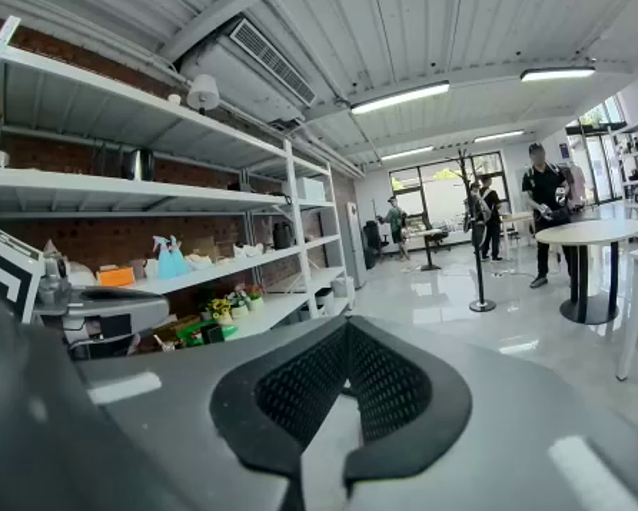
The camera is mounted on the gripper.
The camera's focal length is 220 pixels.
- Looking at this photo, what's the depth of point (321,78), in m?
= 1.942
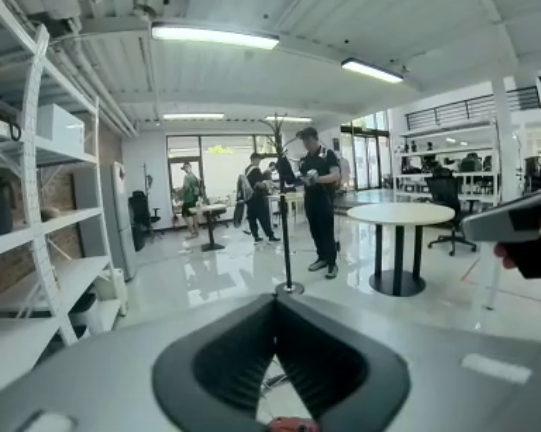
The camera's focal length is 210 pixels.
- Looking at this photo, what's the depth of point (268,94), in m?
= 3.778
